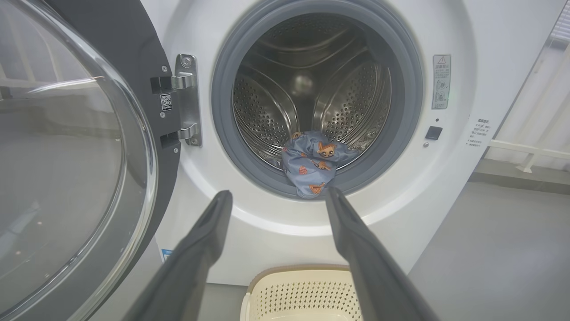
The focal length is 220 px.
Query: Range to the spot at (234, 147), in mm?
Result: 378 millimetres.
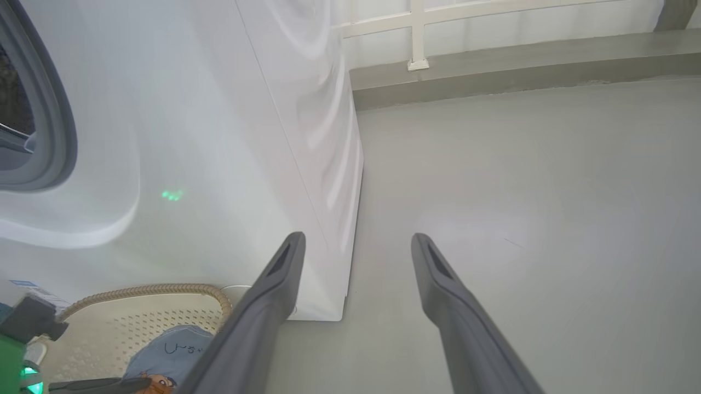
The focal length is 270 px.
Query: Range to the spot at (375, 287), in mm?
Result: 465 millimetres.
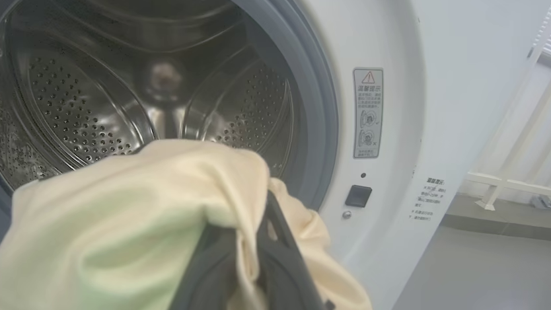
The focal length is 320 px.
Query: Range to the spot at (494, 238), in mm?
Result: 1502 millimetres.
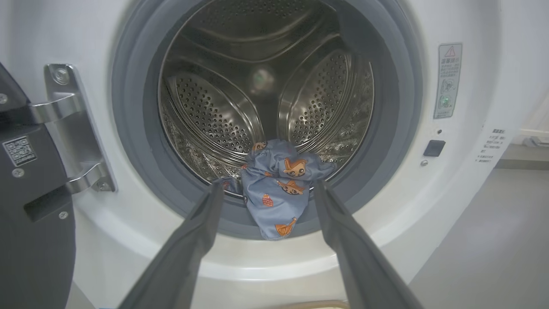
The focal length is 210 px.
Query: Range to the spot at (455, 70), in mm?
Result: 214 millimetres.
